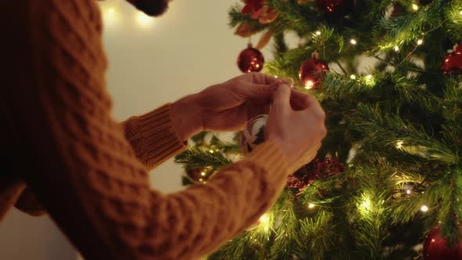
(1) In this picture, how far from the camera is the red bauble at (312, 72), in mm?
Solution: About 1040 millimetres
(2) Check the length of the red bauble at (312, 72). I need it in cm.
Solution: About 6.3 centimetres
